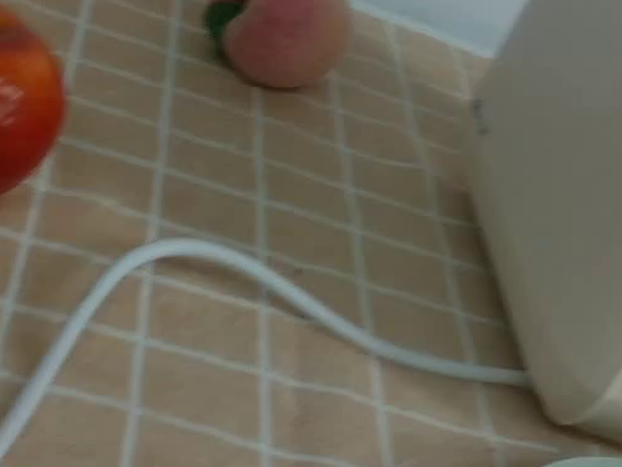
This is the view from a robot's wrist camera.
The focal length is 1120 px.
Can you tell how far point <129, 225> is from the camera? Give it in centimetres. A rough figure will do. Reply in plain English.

In this image, the depth of point <129, 225> is roughly 46 cm.

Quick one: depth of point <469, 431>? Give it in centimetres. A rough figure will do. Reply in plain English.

The camera sees point <469, 431> at a depth of 45 cm.

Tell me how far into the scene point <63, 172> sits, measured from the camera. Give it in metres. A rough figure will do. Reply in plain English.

Relative to the camera, point <63, 172> sits at a depth of 0.47 m.

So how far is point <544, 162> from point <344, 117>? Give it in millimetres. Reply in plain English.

distance from point <544, 162> to point <344, 117> is roughly 184 mm

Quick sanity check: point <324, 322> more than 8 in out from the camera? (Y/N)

Y

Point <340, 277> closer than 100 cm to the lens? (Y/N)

Y

